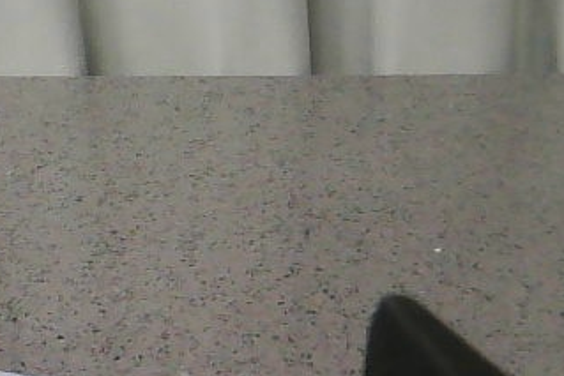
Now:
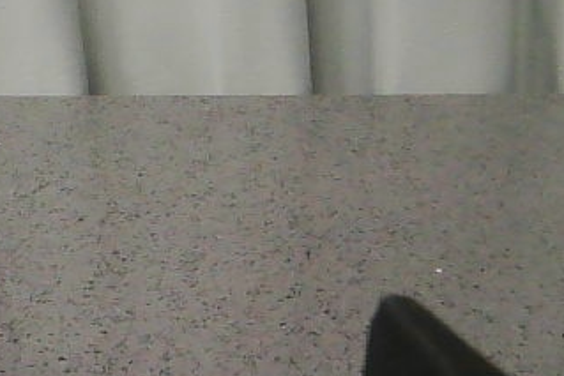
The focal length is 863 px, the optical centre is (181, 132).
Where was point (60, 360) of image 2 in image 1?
[59, 339]
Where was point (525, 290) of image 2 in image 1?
[524, 269]
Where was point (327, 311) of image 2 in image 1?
[326, 290]
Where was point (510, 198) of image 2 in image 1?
[509, 178]
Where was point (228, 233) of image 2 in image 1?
[227, 213]
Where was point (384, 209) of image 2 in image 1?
[383, 189]
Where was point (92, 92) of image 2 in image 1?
[91, 73]
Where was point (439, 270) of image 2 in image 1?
[438, 250]
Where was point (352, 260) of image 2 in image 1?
[351, 239]
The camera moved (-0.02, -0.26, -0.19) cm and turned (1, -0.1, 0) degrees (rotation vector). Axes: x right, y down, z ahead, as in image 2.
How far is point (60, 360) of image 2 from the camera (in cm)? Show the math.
Match in image 1: (59, 339)
Lens distortion: small
Without the rotation = (59, 339) rotated by (-1, 0.1, 0) degrees = (60, 355)
Parallax in y = 355 - 360 = -5 px, too small to triangulate
Depth: about 40.1 cm
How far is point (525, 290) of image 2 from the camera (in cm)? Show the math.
Match in image 1: (524, 269)
Lens distortion: small
Without the rotation = (524, 269) rotated by (-1, 0.1, 0) degrees = (527, 285)
Parallax in y = 285 - 290 = -5 px, too small to triangulate
Depth: about 42.0 cm
